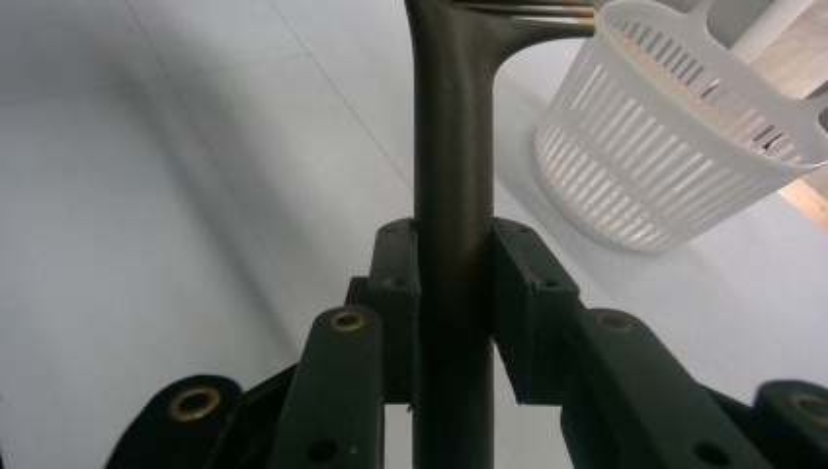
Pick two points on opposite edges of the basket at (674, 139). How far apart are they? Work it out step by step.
Physical span ≈ 12.9 cm
Opposite edges: (593, 235), (736, 59)
Apparent span = √((736 - 593)² + (235 - 59)²) = 227 px
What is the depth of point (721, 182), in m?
0.209
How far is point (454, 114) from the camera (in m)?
0.084
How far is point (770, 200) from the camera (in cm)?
34.9
